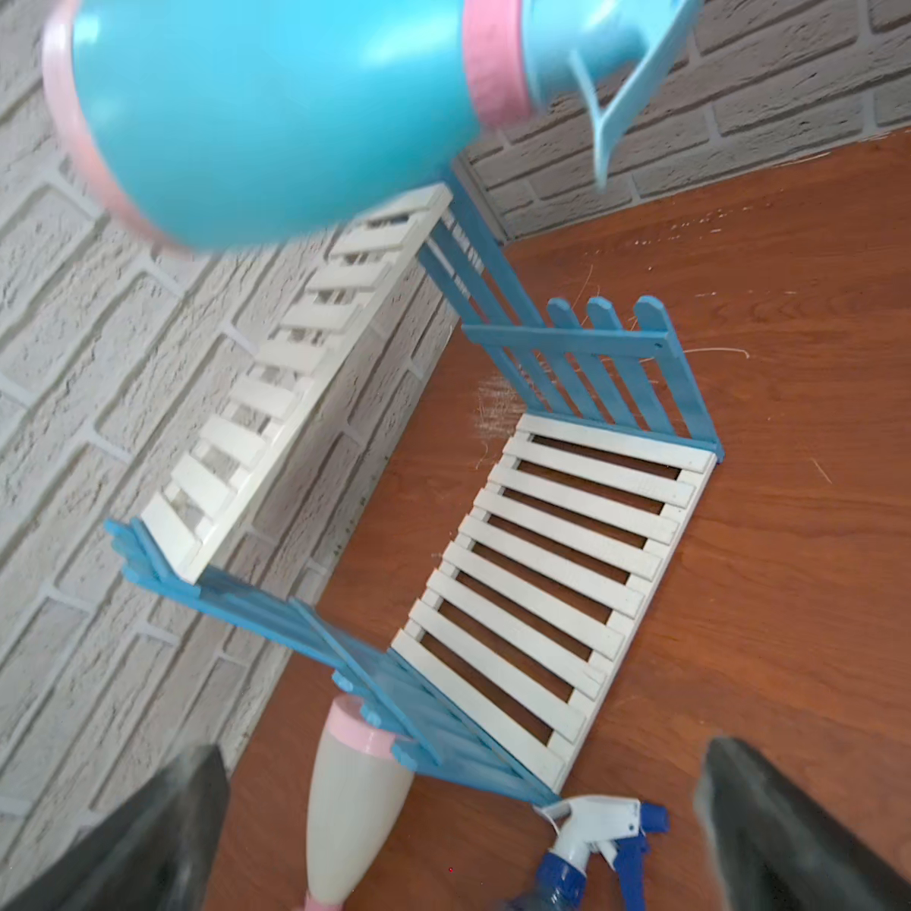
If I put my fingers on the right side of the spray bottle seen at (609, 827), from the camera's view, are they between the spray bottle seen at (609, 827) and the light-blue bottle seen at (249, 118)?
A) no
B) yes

A)

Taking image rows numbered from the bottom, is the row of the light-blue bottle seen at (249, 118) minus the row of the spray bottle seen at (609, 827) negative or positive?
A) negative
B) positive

B)

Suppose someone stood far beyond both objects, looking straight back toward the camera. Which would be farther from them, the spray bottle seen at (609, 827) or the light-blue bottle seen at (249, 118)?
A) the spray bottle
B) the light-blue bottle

B)

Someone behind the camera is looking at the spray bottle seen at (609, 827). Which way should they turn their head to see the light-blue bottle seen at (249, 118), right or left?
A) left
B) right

A)

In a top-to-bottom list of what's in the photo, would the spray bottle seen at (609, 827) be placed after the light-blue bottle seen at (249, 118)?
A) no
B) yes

B)

